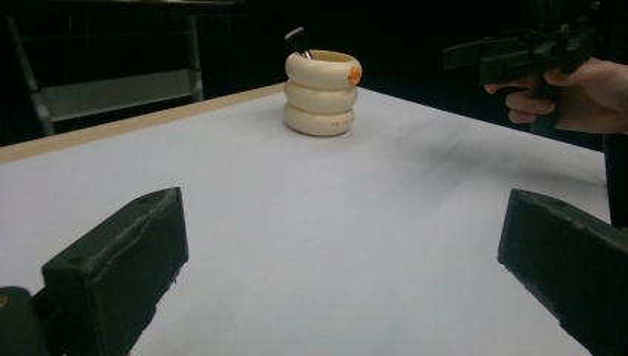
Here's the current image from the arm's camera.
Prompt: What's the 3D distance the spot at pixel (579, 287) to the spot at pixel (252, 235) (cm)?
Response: 22.4 centimeters

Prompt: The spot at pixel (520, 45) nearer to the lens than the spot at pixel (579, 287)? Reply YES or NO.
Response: NO

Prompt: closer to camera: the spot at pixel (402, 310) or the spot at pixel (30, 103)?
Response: the spot at pixel (402, 310)

